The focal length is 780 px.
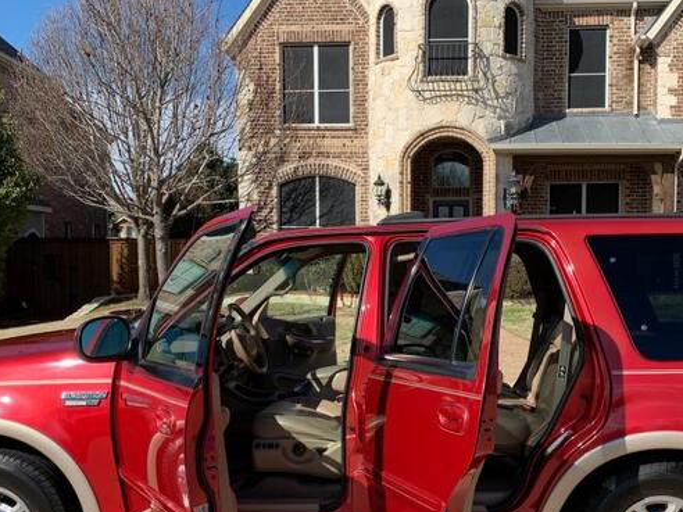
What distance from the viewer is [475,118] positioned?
17126mm

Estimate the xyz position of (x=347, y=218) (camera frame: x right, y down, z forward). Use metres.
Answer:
(0.17, -0.90, 18.90)

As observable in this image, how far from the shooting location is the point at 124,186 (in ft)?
59.2

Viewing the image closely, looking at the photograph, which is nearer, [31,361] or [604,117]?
[31,361]

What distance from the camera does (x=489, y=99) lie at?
17.2 metres

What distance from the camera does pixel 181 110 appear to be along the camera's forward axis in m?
17.0

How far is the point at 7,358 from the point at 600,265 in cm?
272

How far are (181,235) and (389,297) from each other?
70.1ft

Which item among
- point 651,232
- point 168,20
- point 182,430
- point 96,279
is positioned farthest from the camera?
point 96,279

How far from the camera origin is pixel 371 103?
18.3 metres

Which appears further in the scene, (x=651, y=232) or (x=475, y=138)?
(x=475, y=138)

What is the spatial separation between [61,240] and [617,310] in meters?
19.9

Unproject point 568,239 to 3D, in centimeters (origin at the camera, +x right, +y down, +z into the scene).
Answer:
(103, -8, 347)

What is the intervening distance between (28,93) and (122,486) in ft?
53.9

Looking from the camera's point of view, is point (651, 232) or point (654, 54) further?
point (654, 54)

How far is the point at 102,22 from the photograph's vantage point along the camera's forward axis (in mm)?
16321

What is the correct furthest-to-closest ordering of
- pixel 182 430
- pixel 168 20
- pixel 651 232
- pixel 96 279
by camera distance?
pixel 96 279 > pixel 168 20 > pixel 651 232 > pixel 182 430

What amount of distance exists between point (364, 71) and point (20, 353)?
16.0 metres

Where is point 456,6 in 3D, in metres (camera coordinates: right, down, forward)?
(2.53, -5.48, 17.27)

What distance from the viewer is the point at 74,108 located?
17223 mm

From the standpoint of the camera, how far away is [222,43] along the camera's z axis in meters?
17.2

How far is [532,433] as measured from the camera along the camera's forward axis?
3.72 metres

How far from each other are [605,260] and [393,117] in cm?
1445
